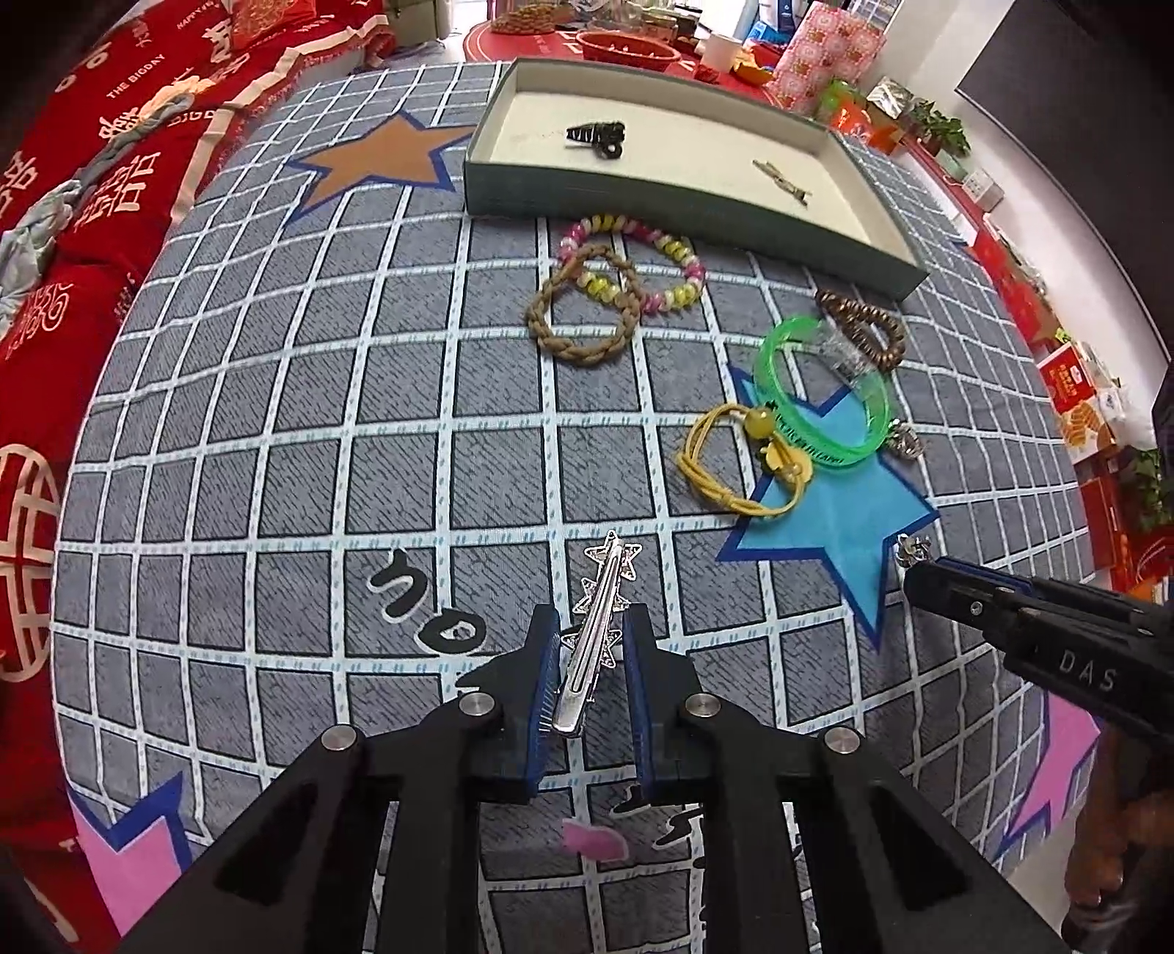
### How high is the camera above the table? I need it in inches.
6.1 inches.

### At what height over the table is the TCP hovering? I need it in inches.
0.9 inches.

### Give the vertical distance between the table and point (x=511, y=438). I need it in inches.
0.0 inches.

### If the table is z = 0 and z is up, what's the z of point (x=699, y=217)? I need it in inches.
0.8 inches.

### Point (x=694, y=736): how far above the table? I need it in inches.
3.2 inches.

